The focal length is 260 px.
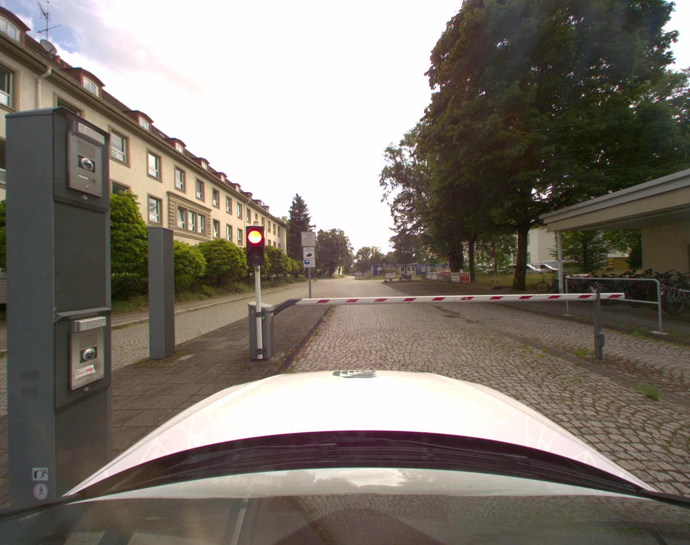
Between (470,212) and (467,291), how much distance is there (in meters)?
5.54

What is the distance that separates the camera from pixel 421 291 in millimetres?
21202

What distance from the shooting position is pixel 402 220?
130ft

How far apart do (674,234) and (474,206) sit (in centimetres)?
871

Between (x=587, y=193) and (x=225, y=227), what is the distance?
107 ft

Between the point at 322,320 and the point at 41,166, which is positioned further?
the point at 322,320

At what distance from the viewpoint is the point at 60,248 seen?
136cm

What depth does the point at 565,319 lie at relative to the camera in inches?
310

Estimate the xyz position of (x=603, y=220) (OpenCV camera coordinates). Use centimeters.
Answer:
(917, -181, 913)

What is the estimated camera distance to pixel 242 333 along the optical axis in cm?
630

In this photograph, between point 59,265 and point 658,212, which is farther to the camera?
point 658,212

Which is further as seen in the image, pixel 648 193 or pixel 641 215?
pixel 641 215

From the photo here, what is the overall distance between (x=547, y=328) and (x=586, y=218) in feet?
19.2

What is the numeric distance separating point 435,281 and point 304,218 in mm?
31153

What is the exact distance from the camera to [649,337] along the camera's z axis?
5.46 m

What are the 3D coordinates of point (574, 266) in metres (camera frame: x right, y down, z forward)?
(34.85, -0.84, 39.13)

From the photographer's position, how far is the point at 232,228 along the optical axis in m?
33.3

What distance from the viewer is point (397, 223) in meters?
46.3

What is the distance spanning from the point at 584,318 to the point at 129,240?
54.2 feet

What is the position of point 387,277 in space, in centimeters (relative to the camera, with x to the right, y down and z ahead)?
(848, 96, 5196)

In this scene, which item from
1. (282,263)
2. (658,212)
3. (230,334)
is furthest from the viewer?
(282,263)

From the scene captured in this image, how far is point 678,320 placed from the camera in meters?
6.45

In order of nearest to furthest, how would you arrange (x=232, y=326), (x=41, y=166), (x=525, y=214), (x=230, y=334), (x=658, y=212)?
(x=41, y=166)
(x=230, y=334)
(x=232, y=326)
(x=658, y=212)
(x=525, y=214)
